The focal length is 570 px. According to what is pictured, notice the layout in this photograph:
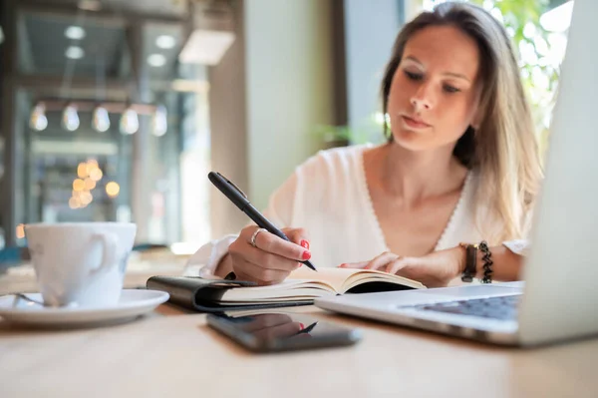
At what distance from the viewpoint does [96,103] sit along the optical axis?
5.14 m

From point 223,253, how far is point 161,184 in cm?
606

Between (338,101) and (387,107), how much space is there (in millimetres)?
1865

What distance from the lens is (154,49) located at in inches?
258

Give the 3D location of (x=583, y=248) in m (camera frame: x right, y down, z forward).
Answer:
(0.20, 0.03, 0.40)

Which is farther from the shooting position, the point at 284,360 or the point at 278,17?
the point at 278,17

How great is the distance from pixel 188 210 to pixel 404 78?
568cm

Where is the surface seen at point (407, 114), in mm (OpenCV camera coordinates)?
(274, -215, 1454)

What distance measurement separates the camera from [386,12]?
344 centimetres

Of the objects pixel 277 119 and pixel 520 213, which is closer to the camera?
pixel 520 213

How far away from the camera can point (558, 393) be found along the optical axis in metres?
0.31

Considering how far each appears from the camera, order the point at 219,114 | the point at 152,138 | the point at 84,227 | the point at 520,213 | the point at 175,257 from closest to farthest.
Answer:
the point at 84,227 → the point at 520,213 → the point at 175,257 → the point at 219,114 → the point at 152,138

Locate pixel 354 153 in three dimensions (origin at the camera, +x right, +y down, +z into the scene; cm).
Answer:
(17, -14, 178)

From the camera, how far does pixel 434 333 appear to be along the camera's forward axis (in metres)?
0.49

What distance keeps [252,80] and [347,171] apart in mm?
2041

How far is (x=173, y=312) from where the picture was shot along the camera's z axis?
0.70 metres

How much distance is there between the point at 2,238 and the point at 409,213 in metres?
5.75

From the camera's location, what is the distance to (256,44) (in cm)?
362

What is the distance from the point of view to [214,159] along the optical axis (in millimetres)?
4859

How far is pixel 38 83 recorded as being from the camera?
628 centimetres

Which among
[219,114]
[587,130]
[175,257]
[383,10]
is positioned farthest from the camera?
[219,114]

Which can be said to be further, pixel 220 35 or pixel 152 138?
pixel 152 138

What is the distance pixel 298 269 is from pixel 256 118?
2.61m
